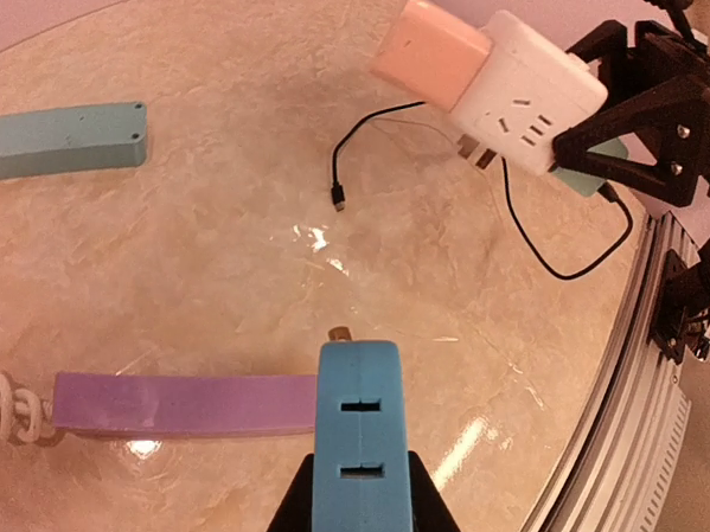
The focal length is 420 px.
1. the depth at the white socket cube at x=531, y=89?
157 millimetres
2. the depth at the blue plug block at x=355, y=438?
70 millimetres
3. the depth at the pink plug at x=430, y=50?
159 millimetres
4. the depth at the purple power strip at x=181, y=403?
201 millimetres
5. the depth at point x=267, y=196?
339 millimetres
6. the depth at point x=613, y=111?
152 millimetres
